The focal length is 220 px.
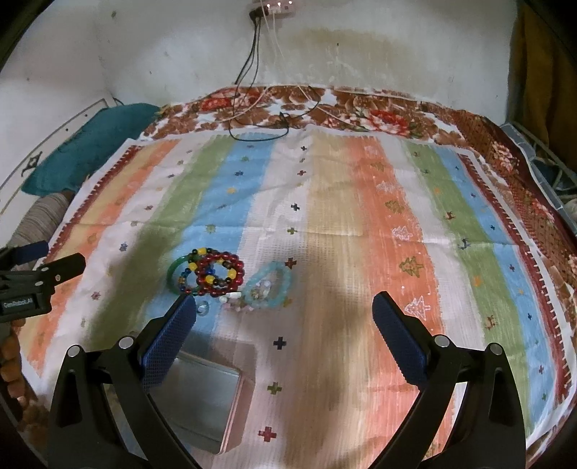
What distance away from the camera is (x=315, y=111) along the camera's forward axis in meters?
0.679

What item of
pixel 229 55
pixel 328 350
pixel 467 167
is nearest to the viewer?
pixel 328 350

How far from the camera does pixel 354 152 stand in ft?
1.741

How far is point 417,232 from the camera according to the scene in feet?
1.139

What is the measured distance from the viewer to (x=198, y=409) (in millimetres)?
183

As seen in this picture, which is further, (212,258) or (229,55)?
(229,55)

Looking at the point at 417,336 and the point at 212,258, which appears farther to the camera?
the point at 212,258

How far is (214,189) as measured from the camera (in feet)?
1.468

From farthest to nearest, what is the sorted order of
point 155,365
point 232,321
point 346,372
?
point 232,321
point 346,372
point 155,365

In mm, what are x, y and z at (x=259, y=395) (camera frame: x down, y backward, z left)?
(179, -201, 32)

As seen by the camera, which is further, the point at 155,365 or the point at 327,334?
the point at 327,334

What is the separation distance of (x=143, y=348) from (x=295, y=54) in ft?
3.174

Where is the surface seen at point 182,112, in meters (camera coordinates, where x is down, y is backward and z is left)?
(-0.531, -0.771, 0.453)

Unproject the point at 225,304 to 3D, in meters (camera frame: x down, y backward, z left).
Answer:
(0.092, -0.280, 0.084)

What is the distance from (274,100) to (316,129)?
292 millimetres

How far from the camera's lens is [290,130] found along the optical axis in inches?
24.65

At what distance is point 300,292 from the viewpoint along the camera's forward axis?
286mm

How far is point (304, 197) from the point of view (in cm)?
40.8

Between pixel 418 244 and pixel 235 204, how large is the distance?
1.105 feet

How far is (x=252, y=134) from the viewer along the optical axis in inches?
24.53

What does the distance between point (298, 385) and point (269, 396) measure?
0.035 metres

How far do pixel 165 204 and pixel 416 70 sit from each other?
101.8 centimetres

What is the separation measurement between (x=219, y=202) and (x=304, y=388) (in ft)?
1.156
